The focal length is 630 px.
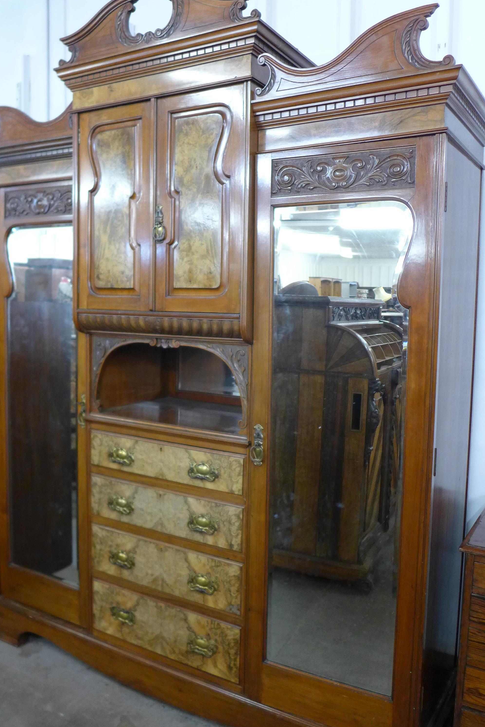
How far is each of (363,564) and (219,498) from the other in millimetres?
519

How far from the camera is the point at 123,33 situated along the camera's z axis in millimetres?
2146

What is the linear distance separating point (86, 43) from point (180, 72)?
0.44m

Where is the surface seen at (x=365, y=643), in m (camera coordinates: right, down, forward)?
(0.38, 0.87, 1.95)

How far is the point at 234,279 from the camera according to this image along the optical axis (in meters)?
2.00

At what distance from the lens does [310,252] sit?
1.94 m

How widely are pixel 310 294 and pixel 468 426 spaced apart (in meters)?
0.80

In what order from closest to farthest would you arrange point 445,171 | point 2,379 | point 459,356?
point 445,171
point 459,356
point 2,379

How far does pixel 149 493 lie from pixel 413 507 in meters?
0.96

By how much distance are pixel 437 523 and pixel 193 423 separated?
890mm

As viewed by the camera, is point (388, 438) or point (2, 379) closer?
point (388, 438)

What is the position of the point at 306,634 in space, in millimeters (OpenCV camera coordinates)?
(211, 894, 2058)

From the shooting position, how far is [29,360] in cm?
270

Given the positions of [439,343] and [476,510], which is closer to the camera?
[439,343]

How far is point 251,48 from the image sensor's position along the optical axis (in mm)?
1911

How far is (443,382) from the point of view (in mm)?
1872

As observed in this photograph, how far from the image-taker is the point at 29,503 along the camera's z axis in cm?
273

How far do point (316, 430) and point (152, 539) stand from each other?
766mm

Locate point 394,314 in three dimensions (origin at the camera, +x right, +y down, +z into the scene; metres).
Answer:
(0.43, -0.14, 1.82)

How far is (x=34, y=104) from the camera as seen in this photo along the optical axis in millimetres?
3437

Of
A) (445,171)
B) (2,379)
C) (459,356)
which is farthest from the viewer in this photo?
(2,379)

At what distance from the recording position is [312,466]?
2045 mm

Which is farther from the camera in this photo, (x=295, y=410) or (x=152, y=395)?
(x=152, y=395)
